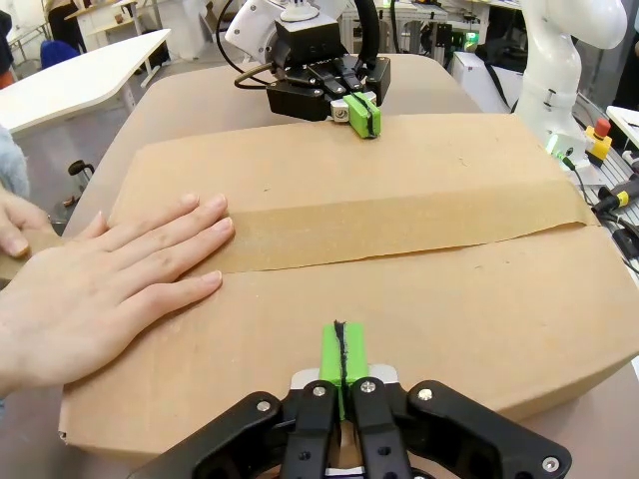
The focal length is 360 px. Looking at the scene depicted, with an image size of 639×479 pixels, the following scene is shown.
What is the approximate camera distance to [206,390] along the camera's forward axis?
156mm

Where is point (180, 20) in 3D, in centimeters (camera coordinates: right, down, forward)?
(-138.1, -223.5, 295.2)

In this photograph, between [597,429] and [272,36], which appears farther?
[272,36]

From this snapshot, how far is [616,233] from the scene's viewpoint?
506mm

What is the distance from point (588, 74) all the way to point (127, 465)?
392.7 cm

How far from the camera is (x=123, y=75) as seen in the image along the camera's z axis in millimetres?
774

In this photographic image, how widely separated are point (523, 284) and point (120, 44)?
141.9 centimetres

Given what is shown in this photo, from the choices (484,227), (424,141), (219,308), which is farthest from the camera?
(424,141)

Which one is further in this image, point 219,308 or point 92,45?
point 92,45

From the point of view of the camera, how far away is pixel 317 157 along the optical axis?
0.267 m

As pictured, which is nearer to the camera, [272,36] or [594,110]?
[272,36]

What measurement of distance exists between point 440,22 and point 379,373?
2.139 meters

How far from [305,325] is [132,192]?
17.6 centimetres

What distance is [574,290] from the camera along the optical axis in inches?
6.96

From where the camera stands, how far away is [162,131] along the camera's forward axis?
513 mm

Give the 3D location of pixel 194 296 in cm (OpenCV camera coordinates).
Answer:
(-6.8, 2.9, 18.8)

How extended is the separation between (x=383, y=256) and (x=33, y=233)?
0.807 feet

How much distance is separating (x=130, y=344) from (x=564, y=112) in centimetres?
74.0

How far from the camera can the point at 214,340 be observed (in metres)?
0.174

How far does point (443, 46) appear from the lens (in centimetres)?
182.2

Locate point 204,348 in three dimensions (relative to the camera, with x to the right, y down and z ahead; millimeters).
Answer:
(-58, 53, 171)

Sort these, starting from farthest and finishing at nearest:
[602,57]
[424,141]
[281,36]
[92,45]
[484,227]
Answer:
[92,45], [602,57], [281,36], [424,141], [484,227]

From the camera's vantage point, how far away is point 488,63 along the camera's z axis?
1644mm
